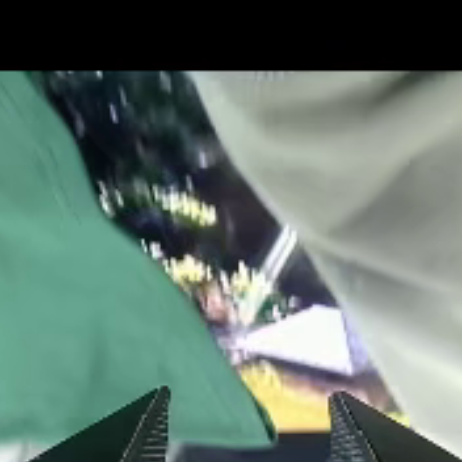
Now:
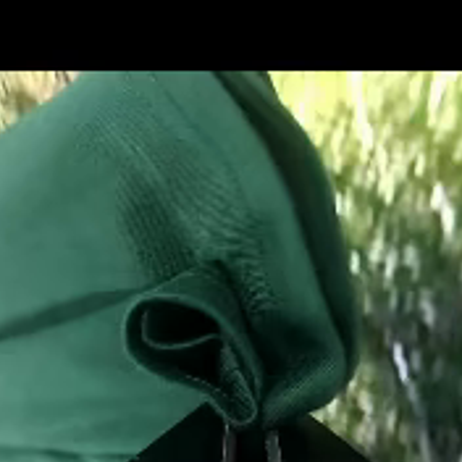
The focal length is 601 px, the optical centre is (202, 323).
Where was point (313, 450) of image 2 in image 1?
on the gripper
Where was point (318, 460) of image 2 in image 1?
on the gripper
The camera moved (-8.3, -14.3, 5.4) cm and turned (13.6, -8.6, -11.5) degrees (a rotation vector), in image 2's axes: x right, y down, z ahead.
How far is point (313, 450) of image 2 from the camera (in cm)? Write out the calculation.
In image 1: it moves with the camera, so can't triangulate
Depth: about 12.8 cm
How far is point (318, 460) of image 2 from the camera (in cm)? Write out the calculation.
In image 1: it moves with the camera, so can't triangulate
Depth: about 12.4 cm
